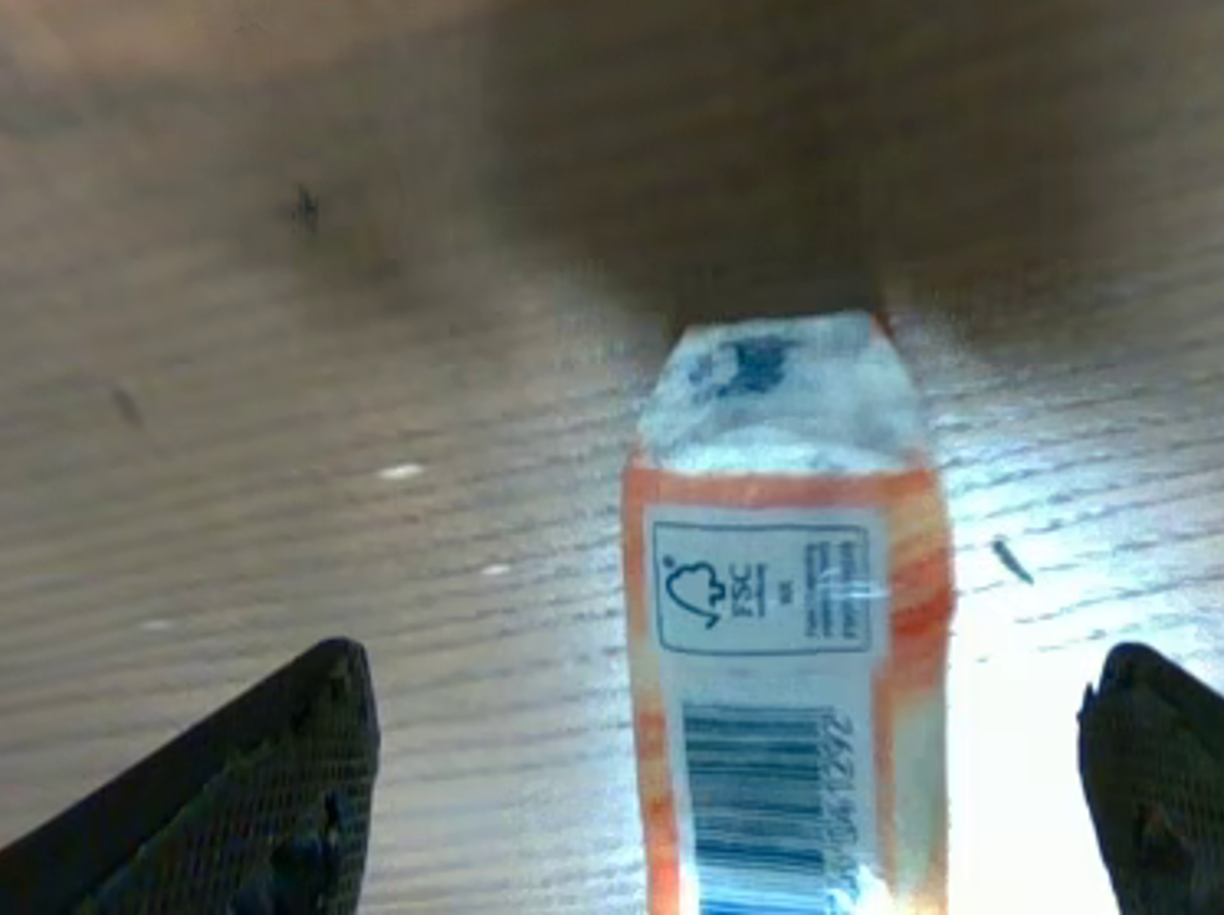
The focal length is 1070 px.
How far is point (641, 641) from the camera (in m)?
0.084
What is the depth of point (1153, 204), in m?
0.120
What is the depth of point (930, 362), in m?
0.127
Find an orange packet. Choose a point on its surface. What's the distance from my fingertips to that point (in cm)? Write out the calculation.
Where the fingertips would meet: at (710, 703), depth ≈ 9.5 cm
Orange packet: at (789, 542), depth ≈ 8.0 cm
Forward = object depth - fingertip depth = 8.0 - 9.5 = -1.5 cm
Right of the fingertips ≈ 0.6 cm
Down from the fingertips ≈ -1.7 cm
Distance = √(forward² + right² + down²) = √((-1.5)² + 0.6² + (-1.7)²) = 2.3 cm
